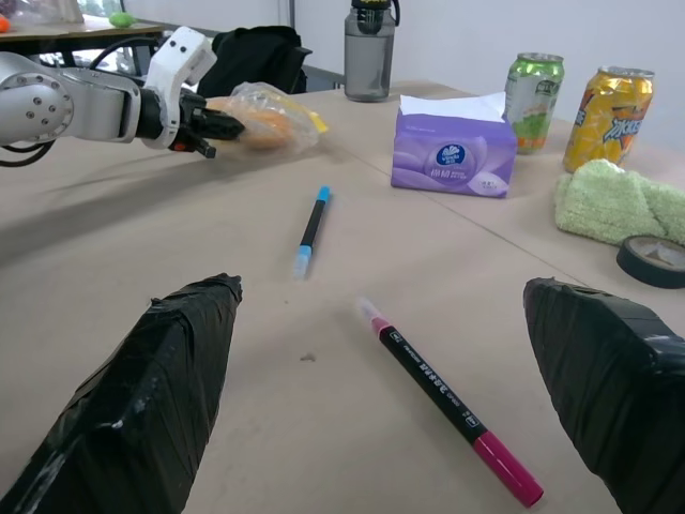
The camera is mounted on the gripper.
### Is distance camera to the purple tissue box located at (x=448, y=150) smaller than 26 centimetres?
nope

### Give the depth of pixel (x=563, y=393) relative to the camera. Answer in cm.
around 8.2 centimetres

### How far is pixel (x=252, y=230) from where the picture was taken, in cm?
around 36.4 centimetres

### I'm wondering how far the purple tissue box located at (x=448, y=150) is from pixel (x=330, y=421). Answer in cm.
around 28.6 centimetres

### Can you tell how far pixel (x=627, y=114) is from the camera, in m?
around 0.409 metres

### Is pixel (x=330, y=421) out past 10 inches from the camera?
nope

